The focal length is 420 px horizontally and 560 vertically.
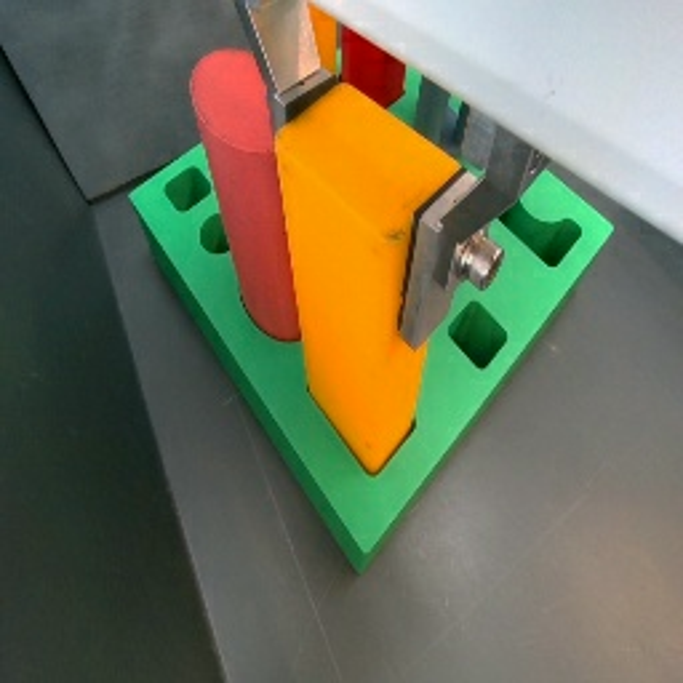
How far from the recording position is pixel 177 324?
30.0 centimetres

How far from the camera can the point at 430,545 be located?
0.795 ft

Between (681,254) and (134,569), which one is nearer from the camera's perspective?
(134,569)

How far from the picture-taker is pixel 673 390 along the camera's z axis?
0.282m

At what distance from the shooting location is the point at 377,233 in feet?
0.359

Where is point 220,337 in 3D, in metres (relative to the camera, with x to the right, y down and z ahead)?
(-0.066, -0.003, 0.242)

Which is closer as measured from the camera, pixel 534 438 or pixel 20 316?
pixel 20 316

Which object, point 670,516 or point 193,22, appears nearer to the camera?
point 670,516

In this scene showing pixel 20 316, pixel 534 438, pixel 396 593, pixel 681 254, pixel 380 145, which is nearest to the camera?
pixel 380 145

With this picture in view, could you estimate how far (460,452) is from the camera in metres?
0.265

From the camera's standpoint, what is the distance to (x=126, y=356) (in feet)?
0.926

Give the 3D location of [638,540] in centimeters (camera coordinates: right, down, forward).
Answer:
(18.0, 8.7, 24.4)

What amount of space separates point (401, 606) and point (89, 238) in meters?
0.292

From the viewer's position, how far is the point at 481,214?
102 millimetres

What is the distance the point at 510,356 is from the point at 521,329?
0.052ft

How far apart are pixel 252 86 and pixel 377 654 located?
0.215 m

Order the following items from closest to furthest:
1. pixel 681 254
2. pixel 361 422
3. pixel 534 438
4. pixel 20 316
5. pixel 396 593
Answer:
pixel 361 422 → pixel 20 316 → pixel 396 593 → pixel 534 438 → pixel 681 254

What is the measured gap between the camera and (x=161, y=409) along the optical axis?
27.4 cm

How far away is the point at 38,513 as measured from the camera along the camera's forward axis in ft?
0.526

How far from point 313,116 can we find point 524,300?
17.1cm

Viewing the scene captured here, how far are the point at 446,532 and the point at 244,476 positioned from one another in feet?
0.408

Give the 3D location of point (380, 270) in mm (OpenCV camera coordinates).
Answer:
(13, -15, 115)

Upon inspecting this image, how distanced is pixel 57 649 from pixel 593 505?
27.6 cm
